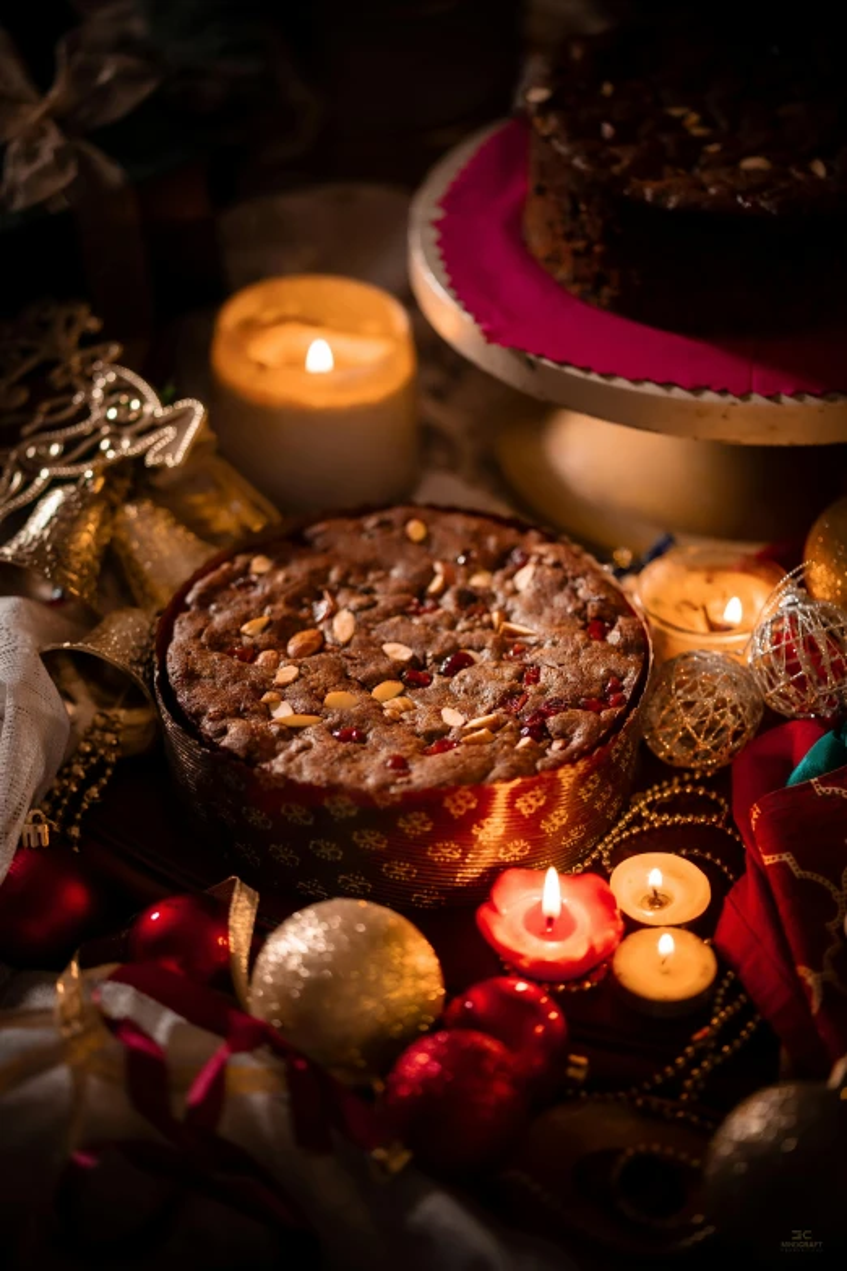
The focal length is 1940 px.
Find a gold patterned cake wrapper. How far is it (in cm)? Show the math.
Location: (393, 827)
Edge pixels: (189, 802), (607, 831)
Size in the image = √((607 − 189)² + (831 − 802)²) = 419 px
True size ≈ 15.8 cm
Depth = focal length × true size / size in the image = 1940 × 15.8 / 419 = 73.2 cm
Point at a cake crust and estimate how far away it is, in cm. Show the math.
Location: (408, 653)
Edge pixels: (167, 656), (644, 646)
Size in the image = √((644 − 167)² + (656 − 646)²) = 477 px
True size ≈ 19.2 cm
Depth = focal length × true size / size in the image = 1940 × 19.2 / 477 = 78.1 cm
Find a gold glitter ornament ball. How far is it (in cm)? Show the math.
Location: (348, 986)
Edge pixels: (257, 961), (440, 1008)
Size in the image = √((440 − 257)² + (1008 − 961)²) = 189 px
True size ≈ 6.6 cm
Depth = focal length × true size / size in the image = 1940 × 6.6 / 189 = 67.7 cm
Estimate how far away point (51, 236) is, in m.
0.967
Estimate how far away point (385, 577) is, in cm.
82.9
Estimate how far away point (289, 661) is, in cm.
78.3
